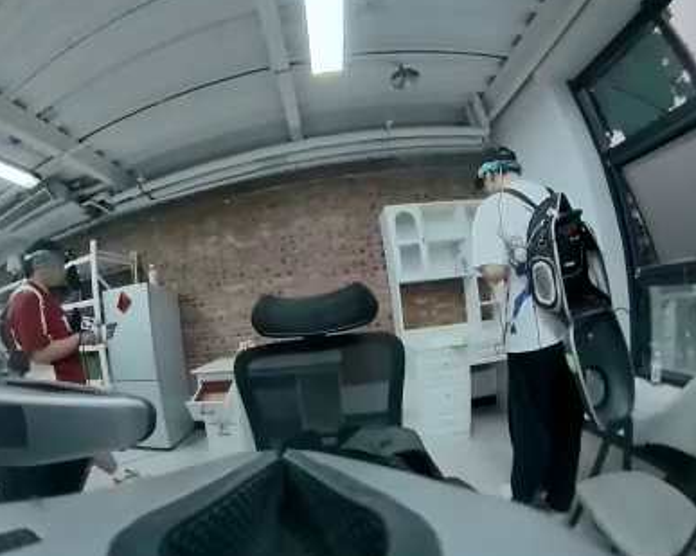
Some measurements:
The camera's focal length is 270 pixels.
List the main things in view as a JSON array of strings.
["person", "office chair", "fridge", "backpack", "cabinet", "drawers", "brick wall", "ceiling light", "window"]
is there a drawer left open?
Yes, one is open
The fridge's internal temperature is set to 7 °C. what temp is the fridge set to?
7 °C
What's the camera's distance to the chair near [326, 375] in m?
Approximately 0.78 metres.
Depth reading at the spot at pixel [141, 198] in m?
The camera is 2.21 metres from the spot at pixel [141, 198].
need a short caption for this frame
Two people working in a room
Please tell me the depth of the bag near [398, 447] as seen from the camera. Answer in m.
Its depth is about 0.49 metres.
